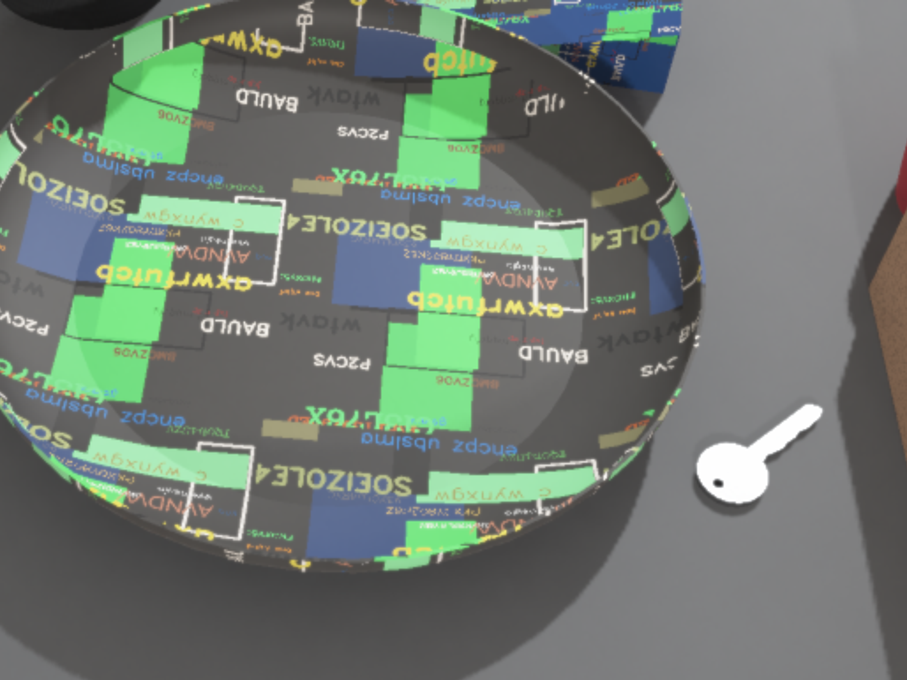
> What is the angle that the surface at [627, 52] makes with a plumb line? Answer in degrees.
0
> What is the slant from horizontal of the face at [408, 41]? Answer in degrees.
43
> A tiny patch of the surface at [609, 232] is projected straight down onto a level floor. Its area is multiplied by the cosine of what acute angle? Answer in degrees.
23
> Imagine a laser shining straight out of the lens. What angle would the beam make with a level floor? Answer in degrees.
51
